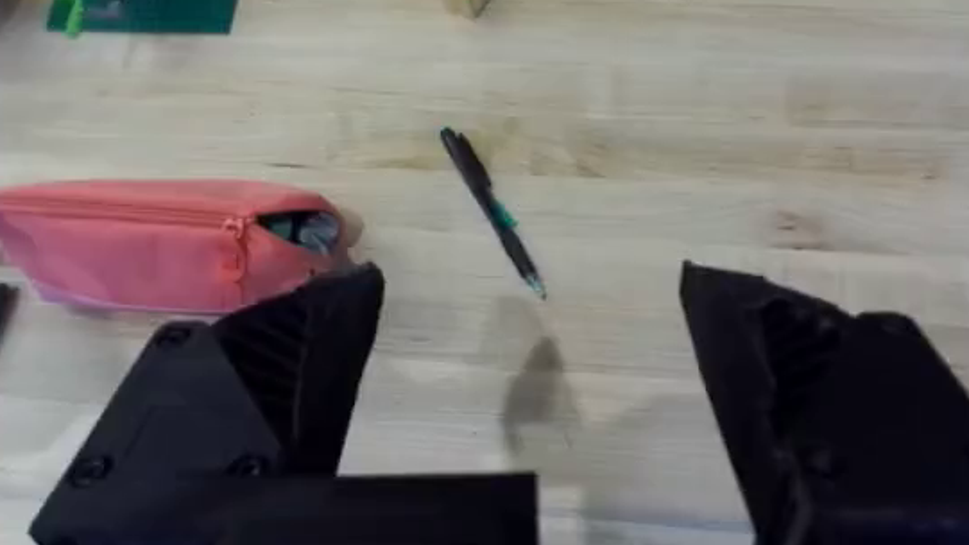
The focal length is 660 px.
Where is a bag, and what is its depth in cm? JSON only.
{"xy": [119, 242], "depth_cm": 40.0}
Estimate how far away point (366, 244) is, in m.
0.469
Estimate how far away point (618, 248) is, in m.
0.451
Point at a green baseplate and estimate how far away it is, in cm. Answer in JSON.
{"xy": [171, 4], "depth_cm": 54.1}
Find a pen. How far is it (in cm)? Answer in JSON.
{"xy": [457, 147], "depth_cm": 47.3}
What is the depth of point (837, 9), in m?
0.489
